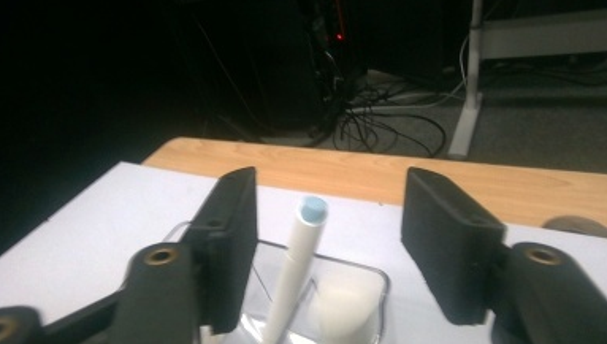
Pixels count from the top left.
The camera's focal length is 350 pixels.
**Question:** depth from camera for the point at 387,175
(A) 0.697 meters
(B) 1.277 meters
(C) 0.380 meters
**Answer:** C

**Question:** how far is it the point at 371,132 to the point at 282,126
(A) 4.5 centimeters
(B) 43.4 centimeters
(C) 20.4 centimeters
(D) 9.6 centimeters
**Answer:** B

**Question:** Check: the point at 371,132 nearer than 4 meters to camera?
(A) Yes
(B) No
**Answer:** A

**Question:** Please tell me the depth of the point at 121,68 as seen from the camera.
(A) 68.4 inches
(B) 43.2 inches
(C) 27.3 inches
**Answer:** B

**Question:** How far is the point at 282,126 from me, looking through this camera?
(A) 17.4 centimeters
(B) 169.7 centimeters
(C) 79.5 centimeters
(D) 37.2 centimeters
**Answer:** B

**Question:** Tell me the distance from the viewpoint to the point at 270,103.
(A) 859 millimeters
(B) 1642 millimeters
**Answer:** B

